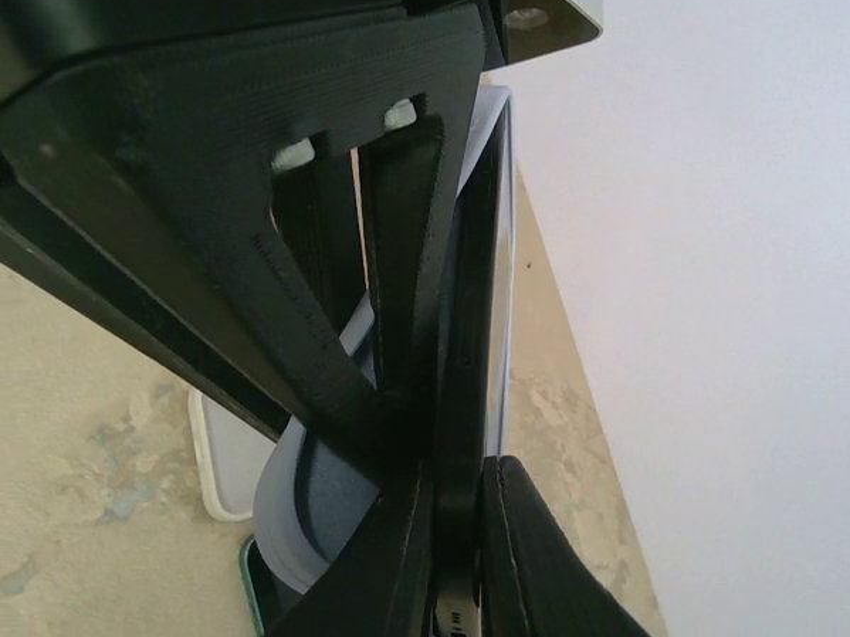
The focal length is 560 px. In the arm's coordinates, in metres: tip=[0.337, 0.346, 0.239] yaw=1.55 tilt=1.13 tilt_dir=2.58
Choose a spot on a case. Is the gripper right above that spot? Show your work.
Case: at (319, 511)
Where the gripper would land: (75, 520)
Error right in the image ≈ -0.020 m, after correcting for the viewing angle (in raw pixels, the point is right of the landing spot)
Error up in the image ≈ -0.004 m
Image right, in the arm's axes = (cos(yaw), sin(yaw)) = (cos(1.55), sin(1.55)) = (0.021, 1.000)
Image up, in the arm's axes = (-sin(yaw), cos(yaw)) = (-1.000, 0.021)
Move = error right × image right + error up × image up = -0.020 × (0.021, 1.000) + (-0.004) × (-1.000, 0.021) = (0.004, -0.020) m
Target = tip + move = (0.337, 0.346) + (0.004, -0.020) = (0.341, 0.326) m
Distance to move = √(0.004² + (-0.020)²) = 0.02040 m
Lined up (within 0.02 m)? 0.02040 ≥ 0.02, so no
